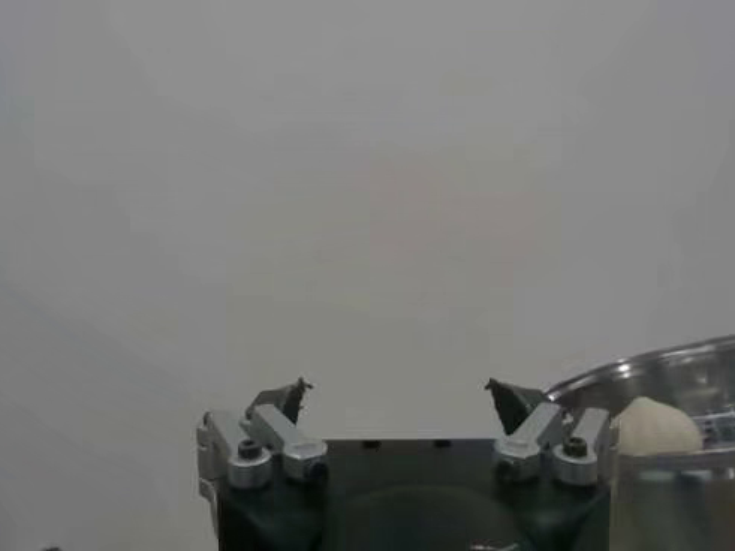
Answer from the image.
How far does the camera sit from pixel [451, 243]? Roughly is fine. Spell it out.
Seventy centimetres.

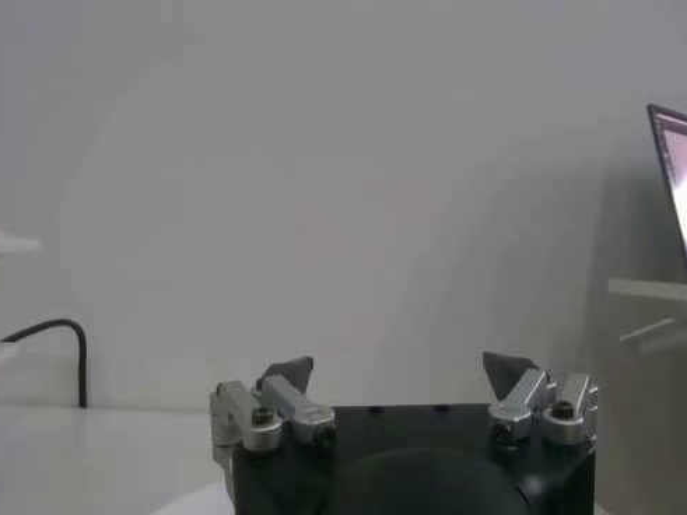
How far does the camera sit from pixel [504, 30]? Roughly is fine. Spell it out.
Sixty centimetres.

